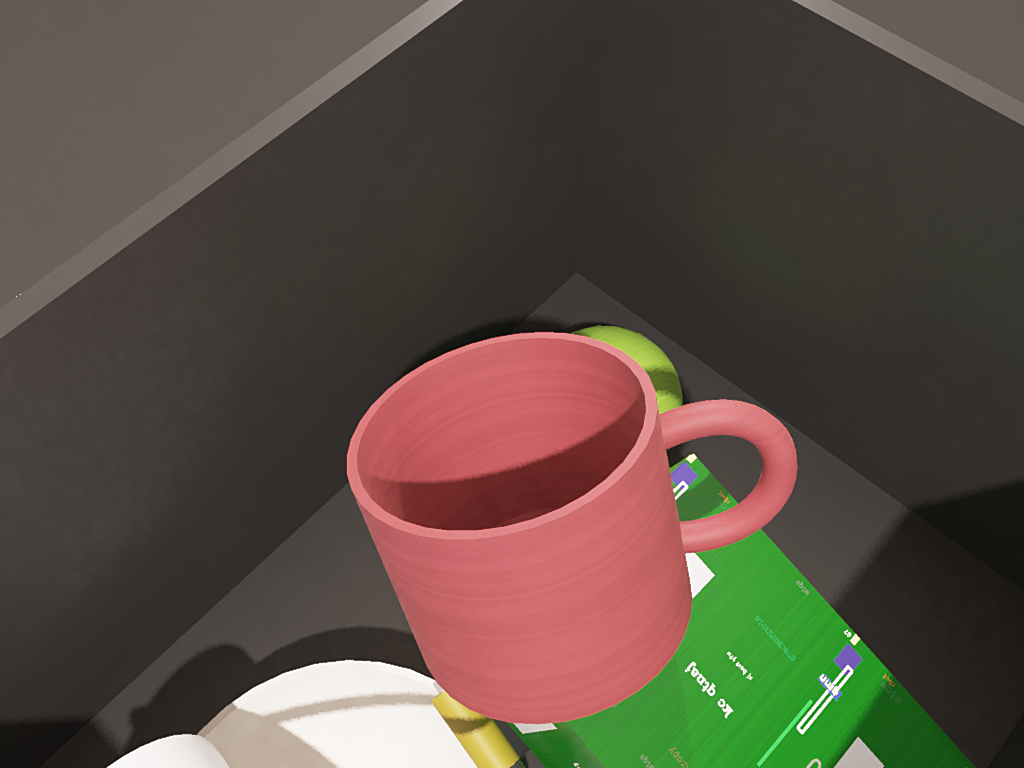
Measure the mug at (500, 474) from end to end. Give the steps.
Actual size ≈ 11.3 cm
Endpoints: (387, 391), (690, 614)
Size in pixels = sqrt((690 - 387)^2 + (614 - 391)^2) = 376 px
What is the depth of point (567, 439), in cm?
34.8
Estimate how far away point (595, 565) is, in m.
0.273
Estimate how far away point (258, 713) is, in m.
0.406
